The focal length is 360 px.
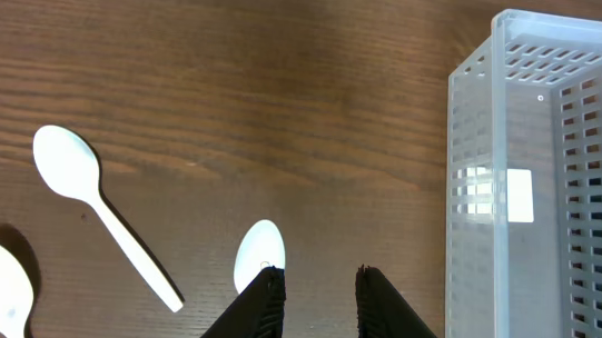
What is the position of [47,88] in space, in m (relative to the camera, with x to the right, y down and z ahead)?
(-0.193, -0.062, 0.280)

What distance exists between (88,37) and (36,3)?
1.87 inches

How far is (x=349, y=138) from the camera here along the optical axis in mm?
298

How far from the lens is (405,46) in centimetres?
31.3

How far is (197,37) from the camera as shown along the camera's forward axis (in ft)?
0.970

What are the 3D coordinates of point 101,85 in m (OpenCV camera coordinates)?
(-0.154, -0.065, 0.284)

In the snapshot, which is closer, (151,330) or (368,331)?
(368,331)

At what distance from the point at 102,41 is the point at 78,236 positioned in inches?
5.95

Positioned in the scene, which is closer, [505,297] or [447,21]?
[505,297]

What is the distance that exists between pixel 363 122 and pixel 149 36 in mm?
187

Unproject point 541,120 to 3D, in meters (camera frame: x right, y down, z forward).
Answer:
(0.218, -0.044, 0.315)

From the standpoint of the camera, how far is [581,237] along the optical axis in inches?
11.17

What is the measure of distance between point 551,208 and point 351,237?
182 millimetres

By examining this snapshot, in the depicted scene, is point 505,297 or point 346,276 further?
point 346,276

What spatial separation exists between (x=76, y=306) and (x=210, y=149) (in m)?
0.146

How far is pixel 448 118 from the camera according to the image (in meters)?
0.306

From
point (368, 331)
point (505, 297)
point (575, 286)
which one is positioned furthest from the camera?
point (575, 286)

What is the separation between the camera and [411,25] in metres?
0.316

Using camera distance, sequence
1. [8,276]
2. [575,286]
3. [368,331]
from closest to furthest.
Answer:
[368,331]
[8,276]
[575,286]

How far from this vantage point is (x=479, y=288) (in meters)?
0.239

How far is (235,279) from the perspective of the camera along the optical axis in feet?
0.907

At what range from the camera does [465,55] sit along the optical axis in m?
0.318

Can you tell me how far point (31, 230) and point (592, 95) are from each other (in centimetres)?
44.3
